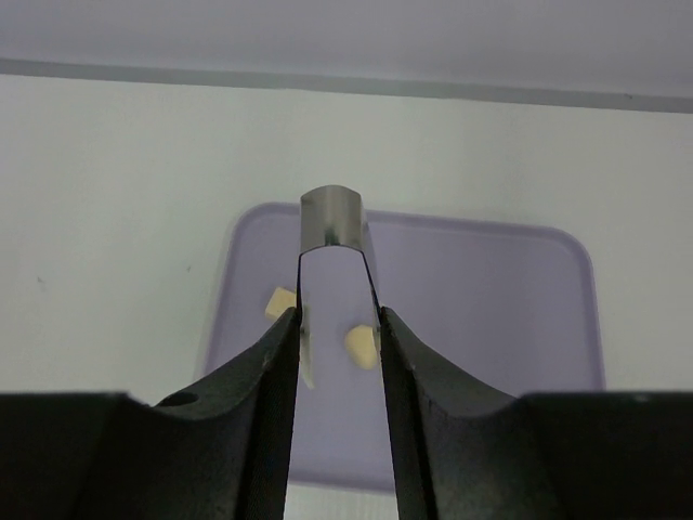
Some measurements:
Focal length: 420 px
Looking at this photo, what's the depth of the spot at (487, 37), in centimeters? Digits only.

39.3

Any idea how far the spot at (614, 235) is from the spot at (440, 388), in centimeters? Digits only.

37.3

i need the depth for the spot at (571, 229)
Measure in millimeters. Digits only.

381

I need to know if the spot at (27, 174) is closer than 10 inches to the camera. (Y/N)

N

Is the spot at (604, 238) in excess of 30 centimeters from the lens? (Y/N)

Y

